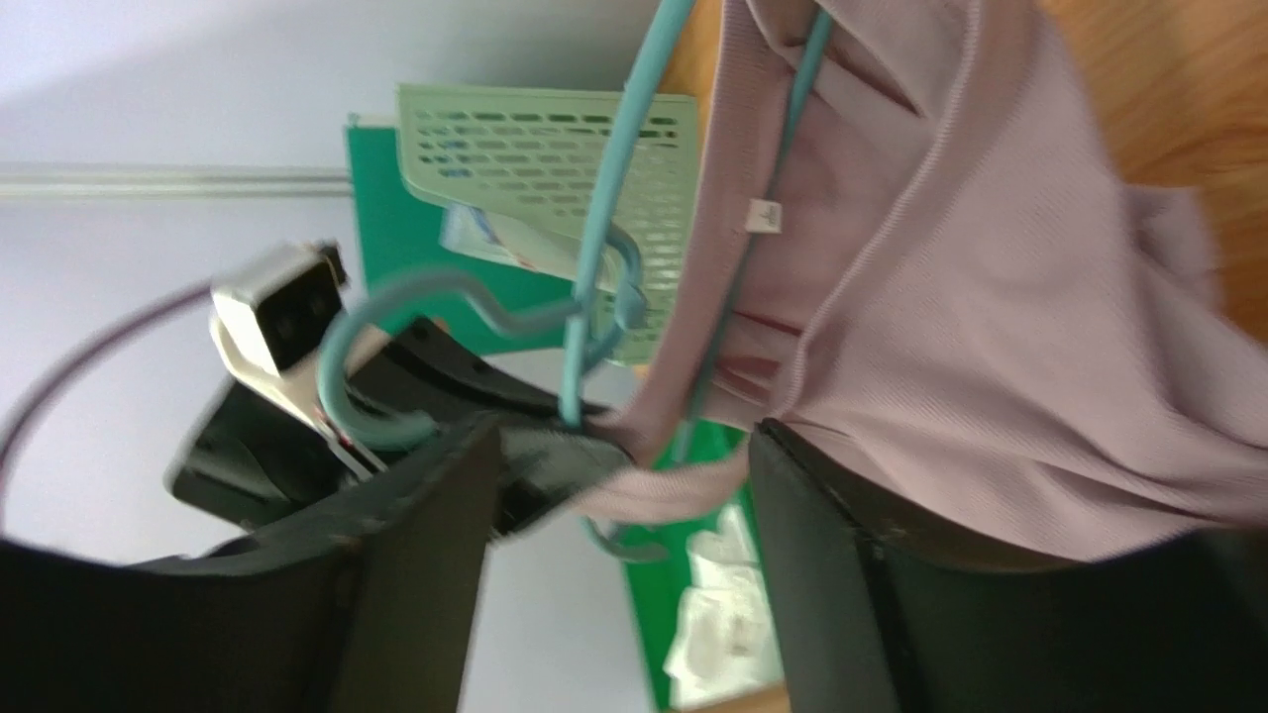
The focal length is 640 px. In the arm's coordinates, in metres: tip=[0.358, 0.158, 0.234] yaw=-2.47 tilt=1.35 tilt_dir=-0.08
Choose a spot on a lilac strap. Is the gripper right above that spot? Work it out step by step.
Lilac strap: at (679, 487)
Where the gripper would land: (1114, 382)
Offset right in the picture: about -0.097 m
Offset up in the picture: about -0.056 m
Picture right, in the arm's axes = (cos(yaw), sin(yaw)) = (cos(-2.47), sin(-2.47)) = (-0.783, -0.622)
Picture up, in the arm's axes = (-sin(yaw), cos(yaw)) = (0.622, -0.783)
Move = offset right * picture right + offset up * picture up = -0.097 * (-0.783, -0.622) + (-0.056) * (0.622, -0.783) = (0.041, 0.104) m
Target = tip + move = (0.358, 0.158) + (0.041, 0.104) = (0.399, 0.262) m
Length of the move = sqrt(0.041^2 + 0.104^2) = 0.112 m
Lined up (within 0.02 m)? 0.112 >= 0.02, so no
